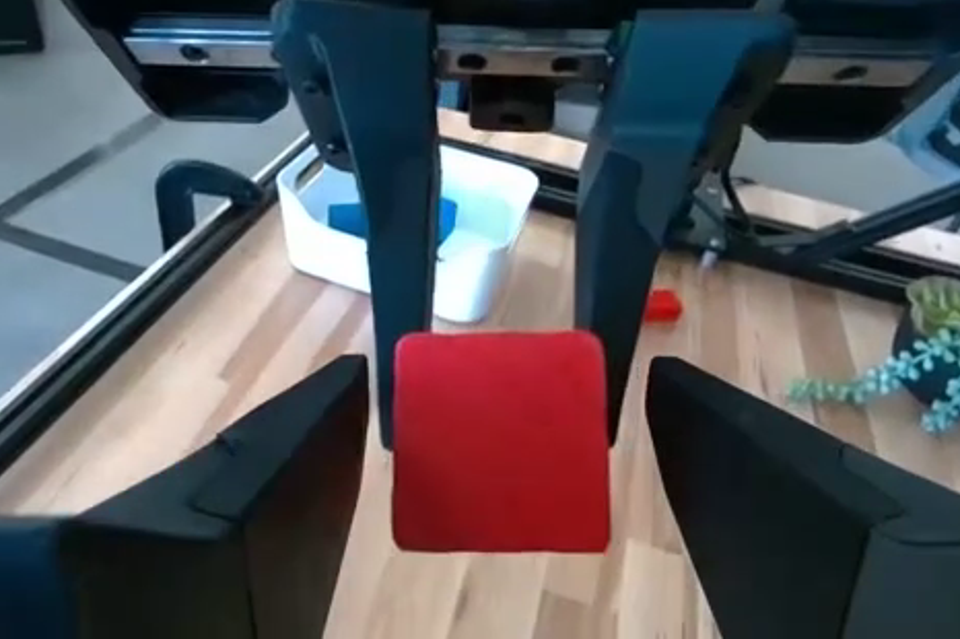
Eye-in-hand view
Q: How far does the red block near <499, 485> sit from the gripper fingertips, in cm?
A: 2.3cm
